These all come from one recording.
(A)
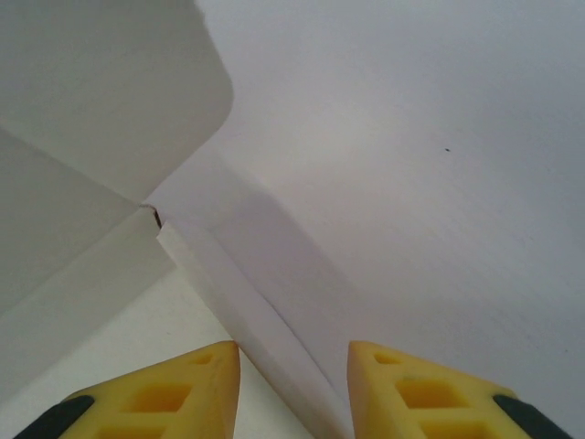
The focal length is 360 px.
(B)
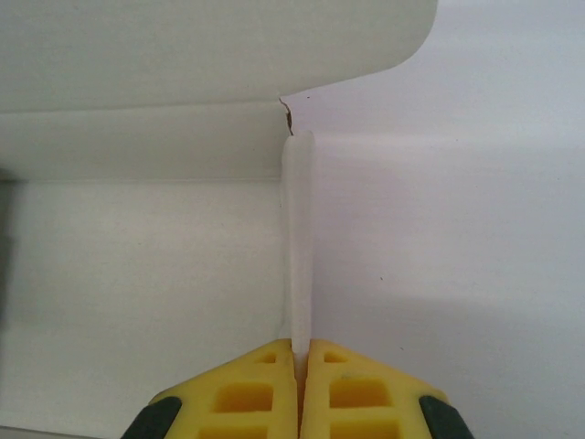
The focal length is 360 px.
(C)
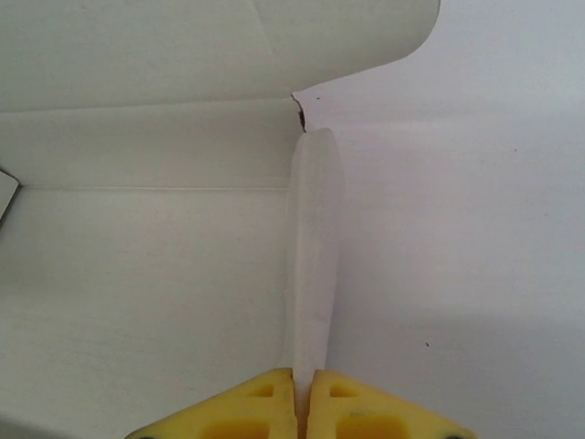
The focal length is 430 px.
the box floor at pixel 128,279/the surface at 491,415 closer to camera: The surface at 491,415
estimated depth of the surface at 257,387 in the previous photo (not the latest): 70 mm
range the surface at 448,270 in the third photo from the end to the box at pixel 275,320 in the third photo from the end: 62 mm
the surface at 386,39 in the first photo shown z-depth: 136 mm
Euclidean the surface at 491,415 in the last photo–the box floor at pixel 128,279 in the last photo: 124 mm
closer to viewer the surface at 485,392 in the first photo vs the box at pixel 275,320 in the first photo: The surface at 485,392 in the first photo
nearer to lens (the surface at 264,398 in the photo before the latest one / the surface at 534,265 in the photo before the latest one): The surface at 264,398 in the photo before the latest one
